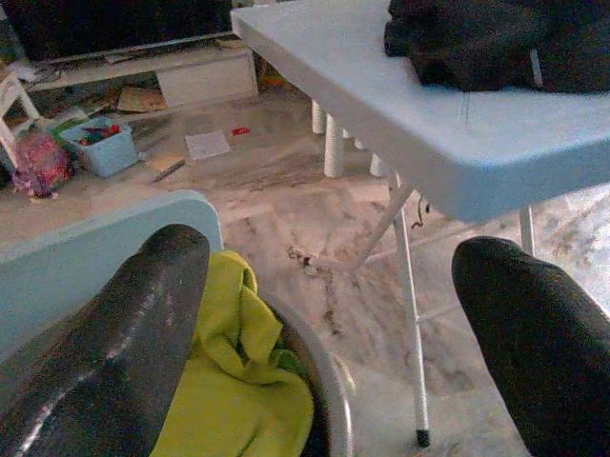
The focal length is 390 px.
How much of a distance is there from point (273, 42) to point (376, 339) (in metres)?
0.713

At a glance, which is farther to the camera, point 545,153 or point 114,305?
point 545,153

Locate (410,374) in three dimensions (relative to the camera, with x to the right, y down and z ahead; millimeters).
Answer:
(229, 341, 889)

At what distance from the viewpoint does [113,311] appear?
64 millimetres

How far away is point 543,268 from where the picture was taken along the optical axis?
0.078 m

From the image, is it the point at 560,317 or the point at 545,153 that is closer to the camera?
the point at 560,317

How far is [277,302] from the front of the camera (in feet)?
1.134

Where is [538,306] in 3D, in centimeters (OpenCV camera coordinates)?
(4.1, 1.5, 7.0)

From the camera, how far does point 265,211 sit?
140.0 cm

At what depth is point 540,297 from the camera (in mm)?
71

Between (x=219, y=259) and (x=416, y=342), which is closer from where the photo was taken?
(x=219, y=259)

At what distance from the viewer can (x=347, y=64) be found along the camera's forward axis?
1.360 feet

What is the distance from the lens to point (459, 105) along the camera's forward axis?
0.291 meters

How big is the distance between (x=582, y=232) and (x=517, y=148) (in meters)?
1.230

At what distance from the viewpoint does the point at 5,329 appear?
0.342 meters

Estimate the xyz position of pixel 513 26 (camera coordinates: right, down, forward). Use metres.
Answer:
(0.162, -0.160, 0.309)

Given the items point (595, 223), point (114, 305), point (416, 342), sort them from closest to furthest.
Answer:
point (114, 305) → point (416, 342) → point (595, 223)

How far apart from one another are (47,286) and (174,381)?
0.346 m

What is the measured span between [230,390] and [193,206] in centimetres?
19.0

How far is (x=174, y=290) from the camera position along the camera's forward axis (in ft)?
0.253

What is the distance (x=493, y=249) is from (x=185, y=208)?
354 mm

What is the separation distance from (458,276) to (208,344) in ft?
0.874

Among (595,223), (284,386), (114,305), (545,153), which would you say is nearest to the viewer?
(114,305)
